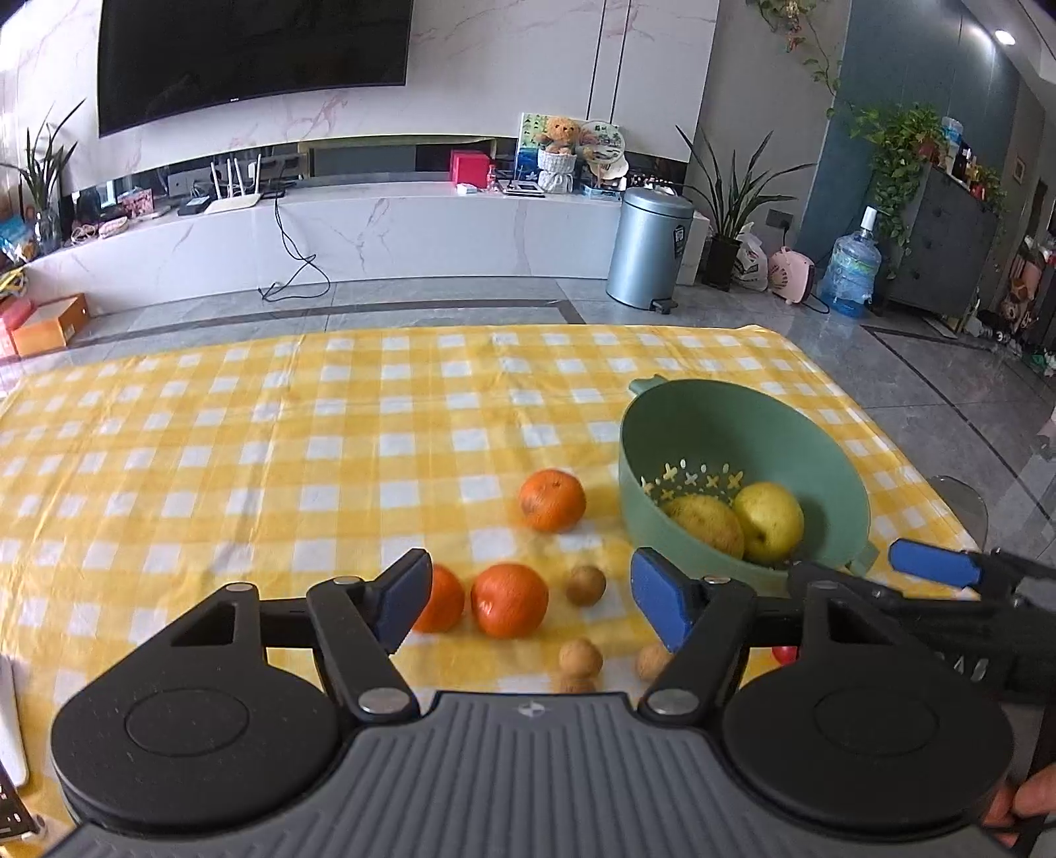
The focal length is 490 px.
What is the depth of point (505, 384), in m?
0.484
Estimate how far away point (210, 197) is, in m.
1.348
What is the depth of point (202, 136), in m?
1.241
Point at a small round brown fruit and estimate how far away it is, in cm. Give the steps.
Location: (585, 588)
Endpoints: (575, 605), (595, 566)
Size in the image = sqrt((595 - 575)^2 + (605 - 566)^2) = 44 px
Physical size ≈ 2.8 cm
Distance = focal length * physical size / size in the image = 490 * 2.8 / 44 = 31.2 cm
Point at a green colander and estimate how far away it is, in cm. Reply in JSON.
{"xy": [701, 436], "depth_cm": 40.4}
